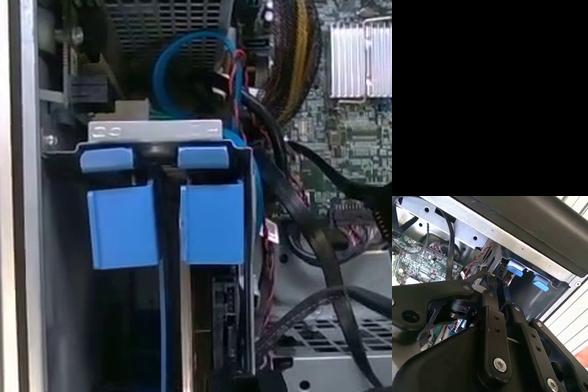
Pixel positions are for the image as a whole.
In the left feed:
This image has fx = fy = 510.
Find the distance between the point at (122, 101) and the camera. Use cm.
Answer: 22.2 cm
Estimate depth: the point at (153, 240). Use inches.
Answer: 6.6 in
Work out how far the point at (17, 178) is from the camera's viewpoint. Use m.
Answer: 0.157 m
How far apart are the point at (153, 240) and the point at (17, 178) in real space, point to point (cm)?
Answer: 4.7 cm
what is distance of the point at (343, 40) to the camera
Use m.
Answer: 0.301 m
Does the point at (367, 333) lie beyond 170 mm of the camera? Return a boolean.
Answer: True
